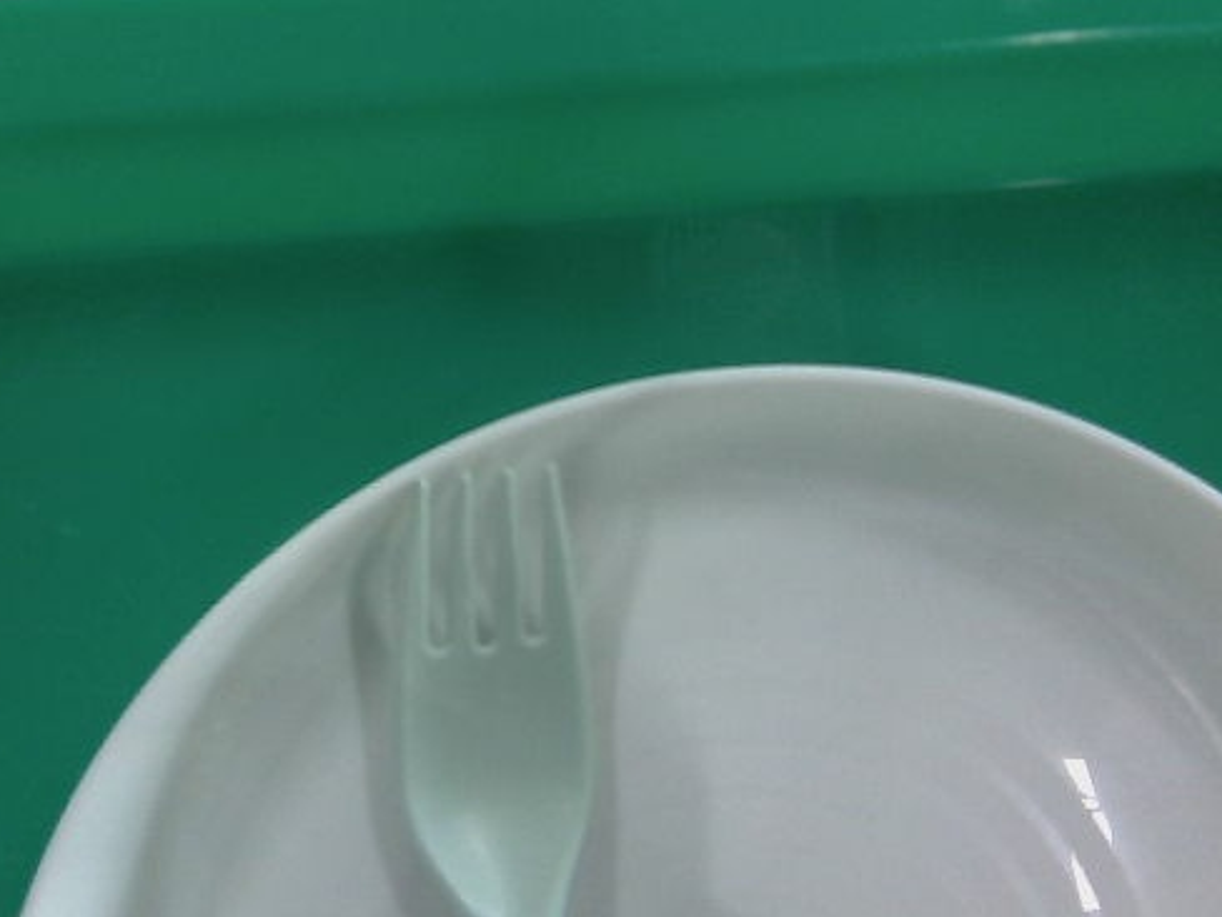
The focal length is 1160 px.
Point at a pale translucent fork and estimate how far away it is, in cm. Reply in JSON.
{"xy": [494, 722], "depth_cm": 14.8}
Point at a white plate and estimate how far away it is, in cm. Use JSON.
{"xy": [935, 650], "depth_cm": 15.2}
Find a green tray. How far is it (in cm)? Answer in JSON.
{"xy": [71, 286], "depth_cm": 15.2}
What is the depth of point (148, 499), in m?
0.15
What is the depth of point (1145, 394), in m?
0.16
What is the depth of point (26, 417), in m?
0.15
